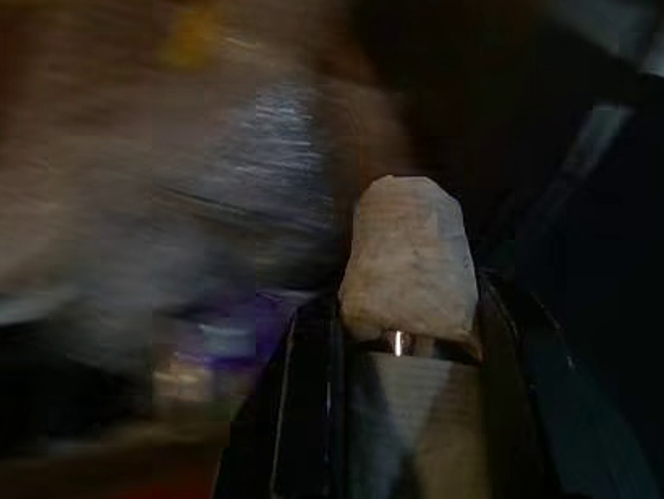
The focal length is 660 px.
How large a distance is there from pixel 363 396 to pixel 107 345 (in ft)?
0.79

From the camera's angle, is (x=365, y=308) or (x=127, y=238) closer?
(x=365, y=308)

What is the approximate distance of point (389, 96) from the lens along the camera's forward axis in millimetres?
400

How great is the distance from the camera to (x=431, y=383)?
0.314 ft

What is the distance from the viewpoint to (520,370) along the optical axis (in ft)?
0.28

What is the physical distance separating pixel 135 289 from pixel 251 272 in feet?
0.18

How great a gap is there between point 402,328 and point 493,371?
0.049 feet

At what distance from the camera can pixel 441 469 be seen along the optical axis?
9.1 centimetres

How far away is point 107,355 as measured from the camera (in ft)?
1.01

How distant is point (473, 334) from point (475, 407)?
0.036 feet

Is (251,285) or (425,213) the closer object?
(425,213)

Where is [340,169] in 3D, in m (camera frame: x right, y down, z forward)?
(0.005, -0.045, 0.368)

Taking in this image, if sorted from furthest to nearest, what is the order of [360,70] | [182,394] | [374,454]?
[360,70] → [182,394] → [374,454]

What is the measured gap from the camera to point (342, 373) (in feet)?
0.31

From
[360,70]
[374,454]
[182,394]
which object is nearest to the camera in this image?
[374,454]

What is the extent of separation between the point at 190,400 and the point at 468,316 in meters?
0.22

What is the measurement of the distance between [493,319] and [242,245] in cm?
25.3

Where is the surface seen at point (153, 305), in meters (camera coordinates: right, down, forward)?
(-0.083, 0.026, 0.314)

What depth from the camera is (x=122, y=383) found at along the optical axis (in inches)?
12.19

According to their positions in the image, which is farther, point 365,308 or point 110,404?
point 110,404

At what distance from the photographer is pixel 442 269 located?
4.07 inches

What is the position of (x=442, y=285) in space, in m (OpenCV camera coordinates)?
(0.017, 0.006, 0.102)

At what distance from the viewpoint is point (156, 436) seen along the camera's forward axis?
268 millimetres
